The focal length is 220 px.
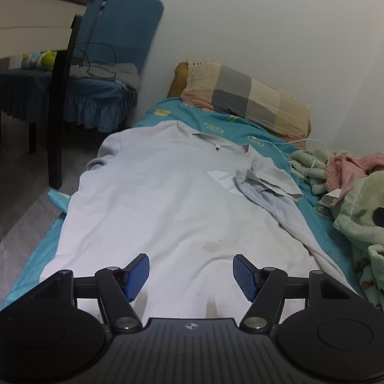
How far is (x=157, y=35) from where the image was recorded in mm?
1056

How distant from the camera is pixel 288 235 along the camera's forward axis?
38.2 centimetres

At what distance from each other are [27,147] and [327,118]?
1.87 meters

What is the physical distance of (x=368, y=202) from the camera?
433mm

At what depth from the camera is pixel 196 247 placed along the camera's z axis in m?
0.28

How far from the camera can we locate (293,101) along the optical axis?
1069 mm

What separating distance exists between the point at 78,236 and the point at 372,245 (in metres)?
0.58

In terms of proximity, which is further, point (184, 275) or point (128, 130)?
point (128, 130)

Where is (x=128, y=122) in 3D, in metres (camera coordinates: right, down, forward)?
(-0.418, -0.468, 1.375)

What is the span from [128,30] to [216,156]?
3.463ft

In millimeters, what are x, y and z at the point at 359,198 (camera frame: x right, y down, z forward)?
(444, 9, 458)

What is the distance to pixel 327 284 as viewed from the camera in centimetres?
7.7

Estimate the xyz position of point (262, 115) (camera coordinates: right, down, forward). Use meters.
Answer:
(0.343, -0.377, 0.997)

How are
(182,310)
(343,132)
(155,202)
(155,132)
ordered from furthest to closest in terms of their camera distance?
(343,132) > (155,132) > (155,202) > (182,310)

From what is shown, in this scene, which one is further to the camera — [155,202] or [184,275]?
[155,202]

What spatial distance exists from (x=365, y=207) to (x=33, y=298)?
0.63 m

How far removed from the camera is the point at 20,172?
82.0 centimetres

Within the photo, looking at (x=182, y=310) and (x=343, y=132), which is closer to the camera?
(x=182, y=310)

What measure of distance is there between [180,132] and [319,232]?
45.1 centimetres

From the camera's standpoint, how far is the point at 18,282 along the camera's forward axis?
0.19 metres

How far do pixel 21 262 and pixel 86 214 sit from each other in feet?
1.69

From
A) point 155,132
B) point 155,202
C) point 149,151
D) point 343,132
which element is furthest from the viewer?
point 343,132

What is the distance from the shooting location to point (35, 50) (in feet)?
1.25
